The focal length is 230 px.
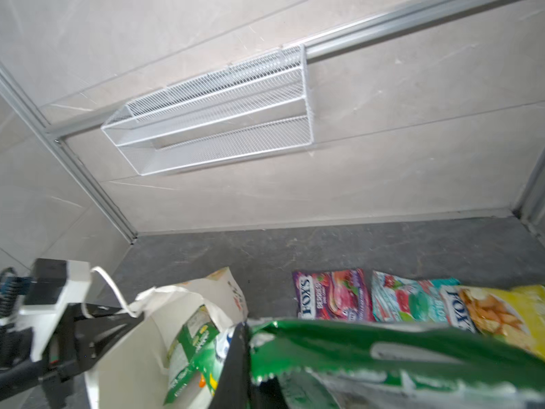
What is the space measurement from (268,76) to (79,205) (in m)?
0.746

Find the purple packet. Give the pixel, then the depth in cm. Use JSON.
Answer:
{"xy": [329, 293], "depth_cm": 48.7}

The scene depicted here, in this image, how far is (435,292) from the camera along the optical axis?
1.475ft

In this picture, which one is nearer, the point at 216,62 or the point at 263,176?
the point at 216,62

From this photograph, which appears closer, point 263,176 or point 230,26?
point 230,26

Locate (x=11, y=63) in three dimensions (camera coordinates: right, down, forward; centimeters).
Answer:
(-67.4, -34.1, 52.2)

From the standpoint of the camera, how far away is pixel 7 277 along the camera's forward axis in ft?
0.614

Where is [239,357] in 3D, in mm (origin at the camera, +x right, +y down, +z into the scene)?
(-11, 45, 72)

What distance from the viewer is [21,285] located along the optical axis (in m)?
0.186

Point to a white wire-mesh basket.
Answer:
(213, 109)

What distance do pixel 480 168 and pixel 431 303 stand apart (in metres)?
0.311

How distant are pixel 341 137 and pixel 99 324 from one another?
1.765 ft

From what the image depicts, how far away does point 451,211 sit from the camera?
2.030 ft

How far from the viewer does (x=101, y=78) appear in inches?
20.39

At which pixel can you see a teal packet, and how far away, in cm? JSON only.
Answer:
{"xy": [407, 297], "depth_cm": 45.1}

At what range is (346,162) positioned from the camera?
1.897 feet

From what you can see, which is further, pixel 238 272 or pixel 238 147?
pixel 238 272

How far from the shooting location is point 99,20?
44.4 cm

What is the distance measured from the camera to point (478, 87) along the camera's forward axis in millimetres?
452

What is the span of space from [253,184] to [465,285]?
0.504m
